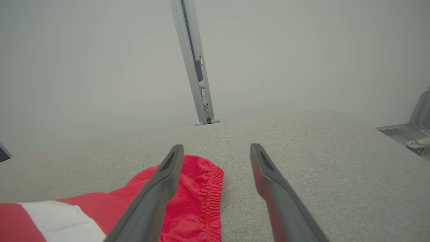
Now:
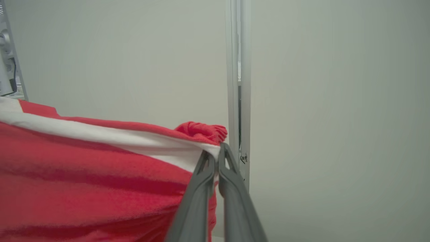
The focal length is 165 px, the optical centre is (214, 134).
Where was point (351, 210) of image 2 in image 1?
[293, 92]
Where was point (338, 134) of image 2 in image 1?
[276, 18]
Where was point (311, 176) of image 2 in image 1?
[258, 67]
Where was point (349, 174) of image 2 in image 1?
[288, 57]
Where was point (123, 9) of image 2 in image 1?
out of view
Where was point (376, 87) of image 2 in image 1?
out of view
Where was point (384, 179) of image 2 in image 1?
[316, 56]
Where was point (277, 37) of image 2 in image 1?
out of view
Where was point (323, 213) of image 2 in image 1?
[271, 101]
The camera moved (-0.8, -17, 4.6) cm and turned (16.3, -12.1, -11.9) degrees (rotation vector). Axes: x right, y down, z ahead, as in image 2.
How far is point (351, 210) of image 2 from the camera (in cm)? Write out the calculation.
In image 1: (293, 92)
Lens distortion: too large to triangulate
Depth ≈ 55.4 cm
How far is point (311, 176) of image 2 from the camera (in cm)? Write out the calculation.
In image 1: (258, 67)
Lens distortion: small
Corrected for the turn = (258, 67) rotated by (-16.3, 12.1, 11.9) degrees = (303, 128)
Shift in y = 128 − 176 = -48 px
Pixels from centre = 128 − 134 = -6 px
Depth = (focal length × move down − pixels from centre × move ahead) / shift = (165 × (-17) − (-6) × 4.6) / (-48) = (-2805 − (-27.6)) / (-48) = -2777.4 / (-48) = 57.9 cm
